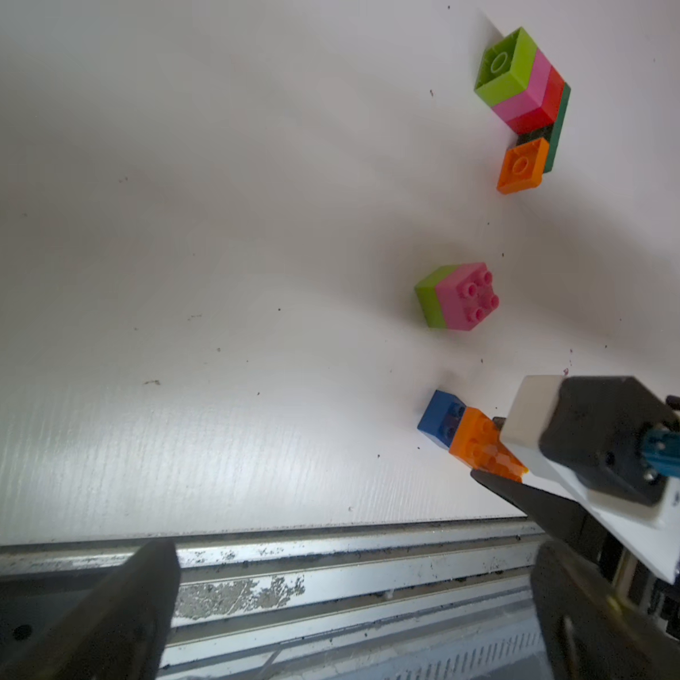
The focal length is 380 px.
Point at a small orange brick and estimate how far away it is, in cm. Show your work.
Position in the image: (524, 160)
Endpoints: (517, 190), (530, 142)
Apparent span = √((530 - 517)² + (190 - 142)²) = 50 px
Physical span ≈ 3.6 cm
Distance = focal length · physical span / apparent span = 380 · 3.6 / 50 = 27.4 cm
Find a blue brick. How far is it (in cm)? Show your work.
Position in the image: (444, 413)
Endpoints: (432, 439), (453, 395)
Apparent span = √((453 - 432)² + (439 - 395)²) = 49 px
Physical span ≈ 3.3 cm
Distance = focal length · physical span / apparent span = 380 · 3.3 / 49 = 25.6 cm
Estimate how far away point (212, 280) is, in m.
0.195
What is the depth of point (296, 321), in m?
0.222
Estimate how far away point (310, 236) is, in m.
0.221
